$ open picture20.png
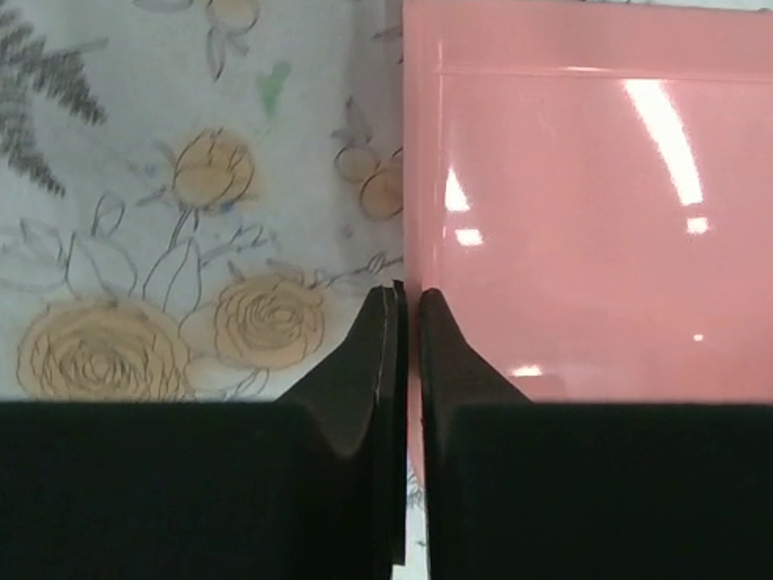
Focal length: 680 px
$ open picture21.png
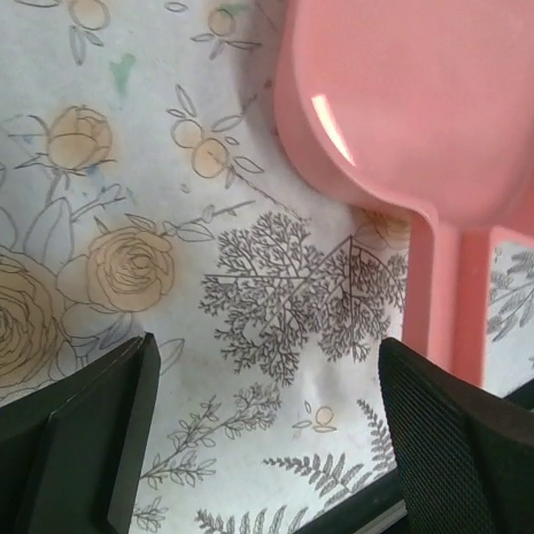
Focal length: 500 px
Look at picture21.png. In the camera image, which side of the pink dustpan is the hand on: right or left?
left
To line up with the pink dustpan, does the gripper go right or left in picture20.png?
right
